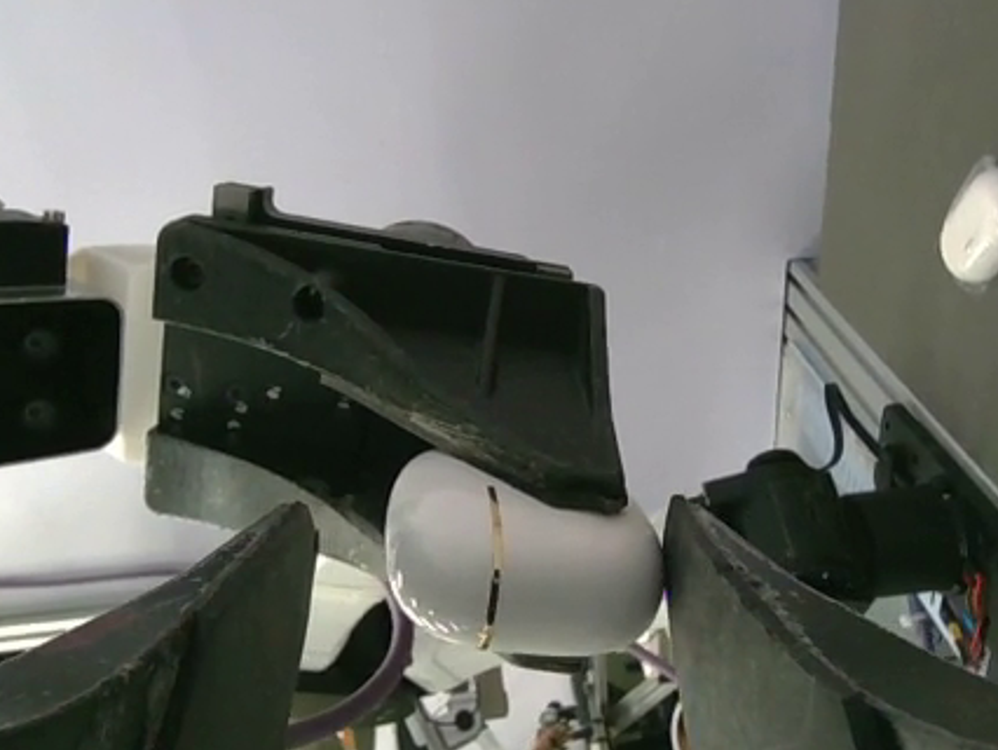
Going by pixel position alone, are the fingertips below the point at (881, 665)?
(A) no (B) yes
(A)
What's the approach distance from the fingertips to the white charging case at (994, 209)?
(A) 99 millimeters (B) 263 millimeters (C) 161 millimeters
(B)
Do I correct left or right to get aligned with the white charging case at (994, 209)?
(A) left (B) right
(B)
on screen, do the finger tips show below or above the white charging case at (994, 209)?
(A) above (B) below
(B)
